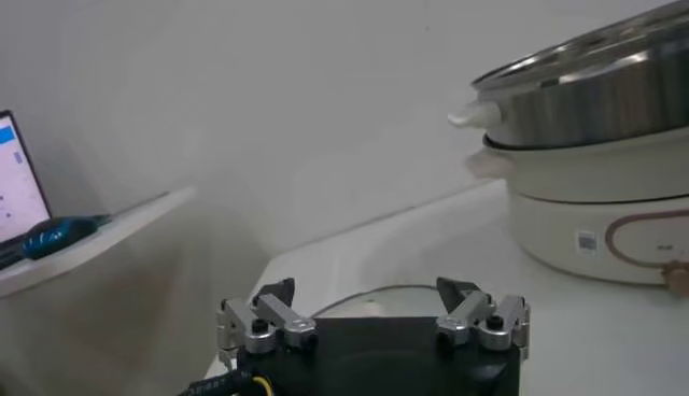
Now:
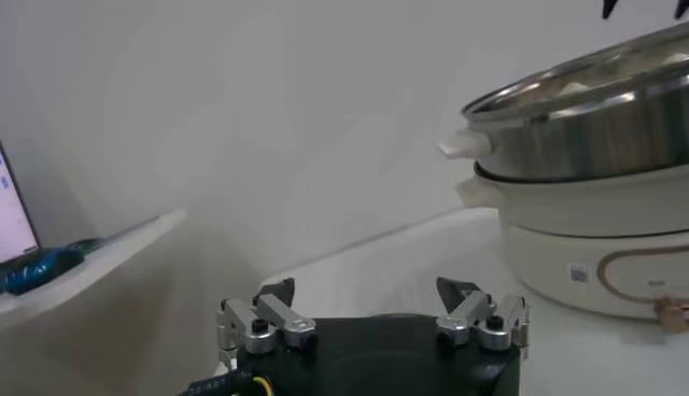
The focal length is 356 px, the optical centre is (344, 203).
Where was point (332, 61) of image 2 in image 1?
[340, 39]
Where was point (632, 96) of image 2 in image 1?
[645, 55]
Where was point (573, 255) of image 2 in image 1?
[580, 222]
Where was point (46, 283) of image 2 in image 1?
[61, 249]
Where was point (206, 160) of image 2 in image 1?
[214, 138]
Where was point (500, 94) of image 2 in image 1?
[512, 68]
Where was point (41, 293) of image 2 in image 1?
[57, 256]
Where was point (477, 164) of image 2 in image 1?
[486, 136]
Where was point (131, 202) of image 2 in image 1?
[141, 180]
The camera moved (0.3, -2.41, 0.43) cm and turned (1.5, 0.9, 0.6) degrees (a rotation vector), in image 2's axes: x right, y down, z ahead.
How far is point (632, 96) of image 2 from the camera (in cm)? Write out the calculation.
Match in image 1: (645, 55)
Lens distortion: small
With the camera's turn undone = (645, 55) rotated by (-1.5, -0.9, -0.6) degrees = (631, 65)
Parallax in y = 65 − 96 = -31 px
Pixels from centre = 65 − 203 = -138 px
Depth = (focal length × move down − pixels from centre × move ahead) / parallax = (356 × (-2.41) − (-138) × 0.43) / (-31) = (-857.96 − (-59.34)) / (-31) = -798.62 / (-31) = 25.8 cm
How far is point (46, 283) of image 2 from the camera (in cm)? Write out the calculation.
Match in image 1: (61, 249)
Lens distortion: small
With the camera's turn undone = (61, 249) rotated by (-1.5, -0.9, -0.6) degrees = (51, 262)
Parallax in y = 262 − 283 = -21 px
Pixels from centre = 262 − 203 = 59 px
Depth = (focal length × move down − pixels from centre × move ahead) / parallax = (356 × (-2.41) − 59 × 0.43) / (-21) = (-857.96 − 25.37) / (-21) = -883.33 / (-21) = 42.1 cm
